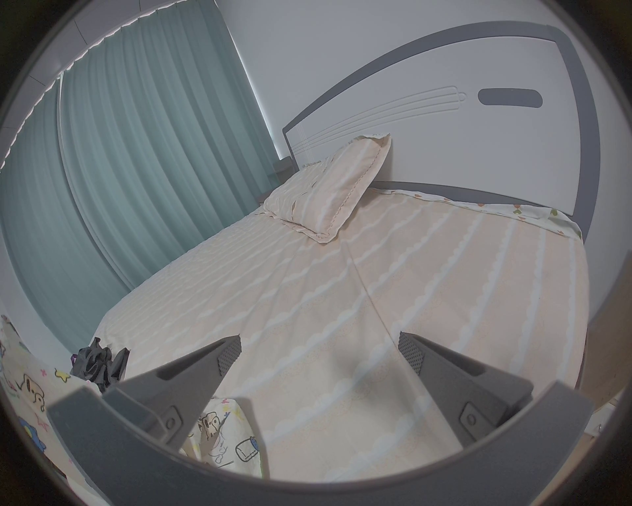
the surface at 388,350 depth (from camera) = 18 centimetres
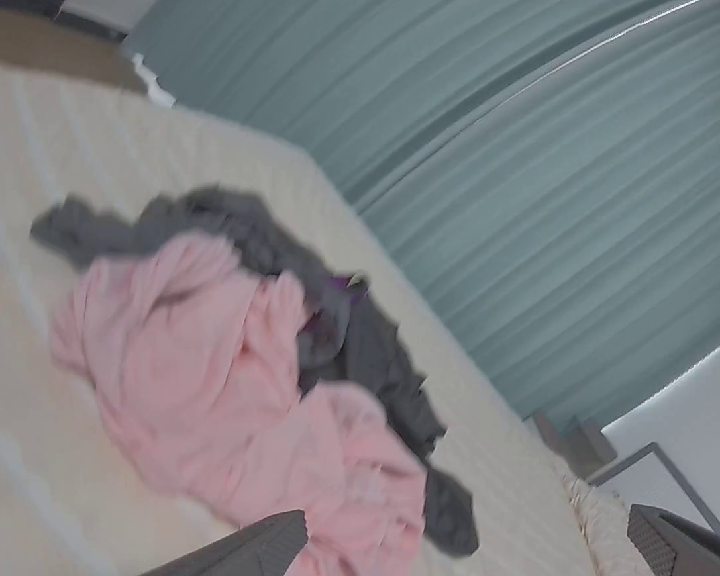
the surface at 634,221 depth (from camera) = 122 centimetres
